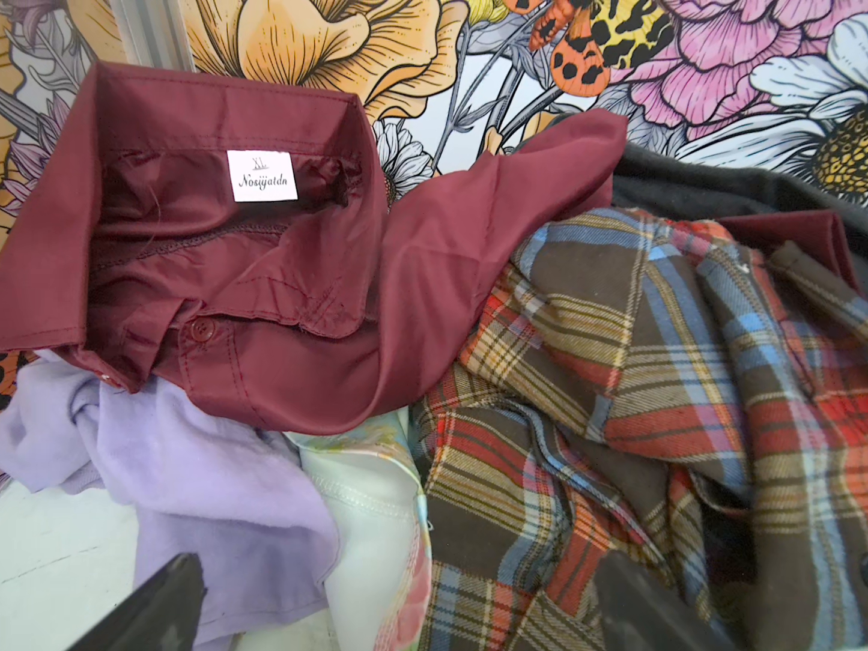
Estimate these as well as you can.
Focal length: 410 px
Operator: aligned with the cloth seen at (301, 308) within 0.02 metres?
Robot: no
Operator: offset fingertips→the grey garment seen at (670, 188), gripper frame, all three axes
Robot: right by 0.161 metres, up by 0.059 metres, forward by 0.188 metres
Operator: How much farther forward along the tool axis is the cloth seen at (301, 308) than the fingertips?
Robot: 0.129 metres
